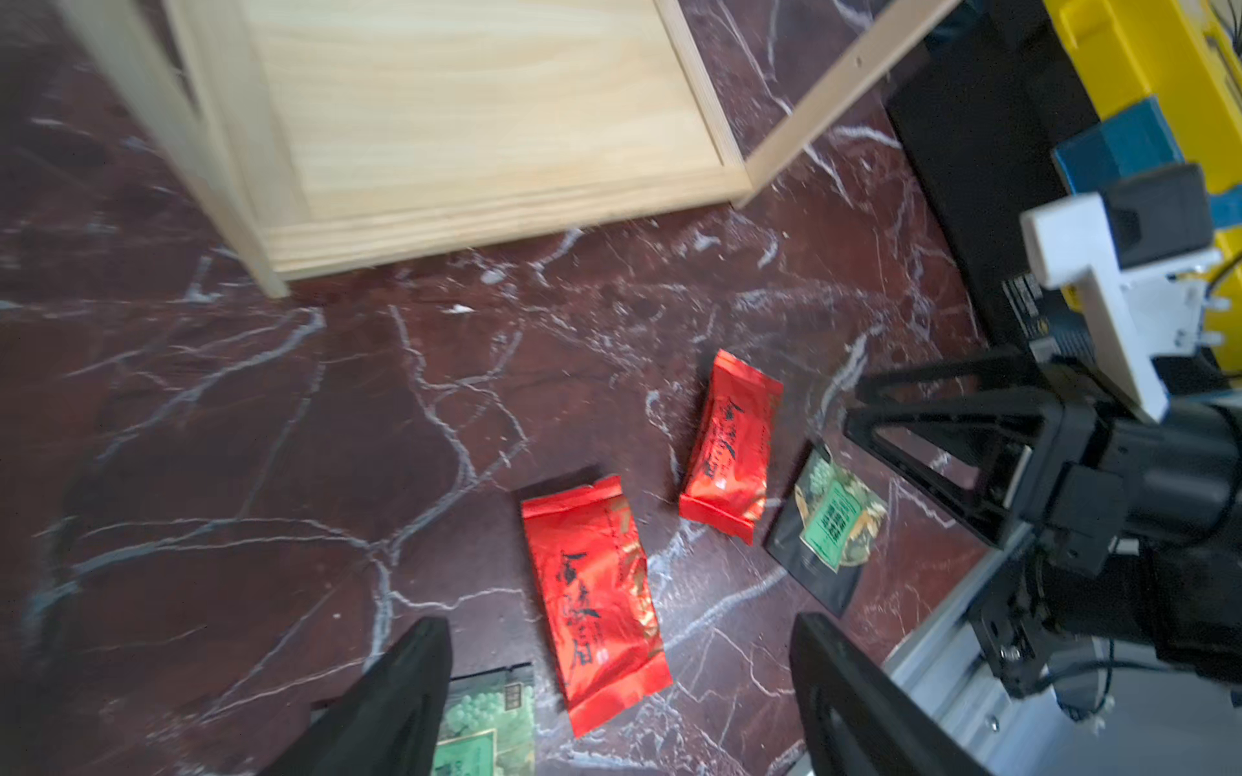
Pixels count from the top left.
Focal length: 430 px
Input: Quick one: is the red tea bag seen at column 588, row 556 under 2 centimeters wide? (Y/N)
Output: N
